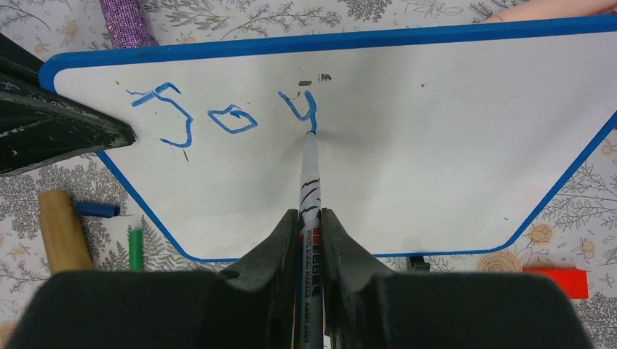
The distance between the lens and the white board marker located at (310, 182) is 5.9 inches.
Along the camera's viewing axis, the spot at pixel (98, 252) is 12.9 inches out.
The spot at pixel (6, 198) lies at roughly 13.3 inches from the camera.
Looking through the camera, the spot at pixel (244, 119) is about 6.7 inches away.
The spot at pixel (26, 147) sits 6.8 inches from the camera.
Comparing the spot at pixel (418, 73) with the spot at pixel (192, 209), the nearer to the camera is the spot at pixel (418, 73).
